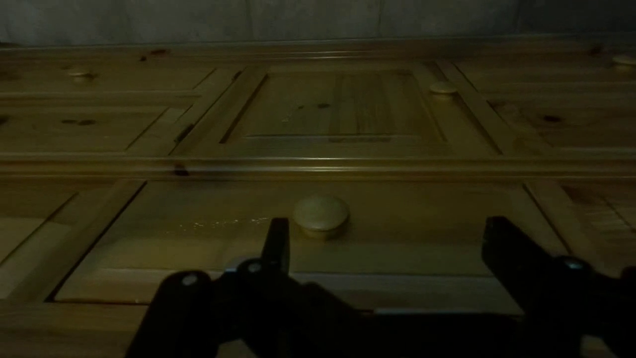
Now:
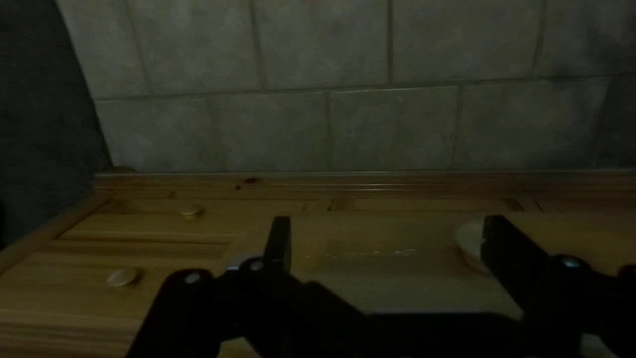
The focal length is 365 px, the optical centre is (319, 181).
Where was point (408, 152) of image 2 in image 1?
[331, 22]
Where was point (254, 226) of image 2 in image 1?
[152, 86]
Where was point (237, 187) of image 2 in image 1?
[143, 58]
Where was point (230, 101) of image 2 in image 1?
out of view
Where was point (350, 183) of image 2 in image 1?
[267, 53]
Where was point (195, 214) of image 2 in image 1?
[86, 75]
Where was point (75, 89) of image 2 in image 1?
out of view
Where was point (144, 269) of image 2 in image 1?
[13, 117]
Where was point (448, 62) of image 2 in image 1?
out of view
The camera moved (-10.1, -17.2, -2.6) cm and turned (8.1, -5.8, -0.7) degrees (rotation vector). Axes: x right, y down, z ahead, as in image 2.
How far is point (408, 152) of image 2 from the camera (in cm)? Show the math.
Same point in image 1: (331, 22)
Lens distortion: small
Corrected for the turn = (331, 22) rotated by (-8.1, 5.8, 0.7) degrees = (368, 80)
Disparity in y = 80 - 152 = -72 px
Pixels from centre = 80 - 181 = -101 px
Depth = (focal length * move down - pixels from centre * move ahead) / disparity = (365 * (-17.2) - (-101) * (-2.6)) / (-72) = (-6278 - 262.6) / (-72) = -6540.6 / (-72) = 90.8 cm
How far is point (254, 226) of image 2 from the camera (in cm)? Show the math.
Same point in image 1: (152, 86)
Lens distortion: small
Corrected for the turn = (152, 86) rotated by (-8.1, 5.8, 0.7) degrees = (199, 140)
Disparity in y = 140 - 226 = -86 px
Pixels from centre = 140 - 181 = -41 px
Depth = (focal length * move down - pixels from centre * move ahead) / disparity = (365 * (-17.2) - (-41) * (-2.6)) / (-86) = (-6278 - 106.6) / (-86) = -6384.6 / (-86) = 74.2 cm
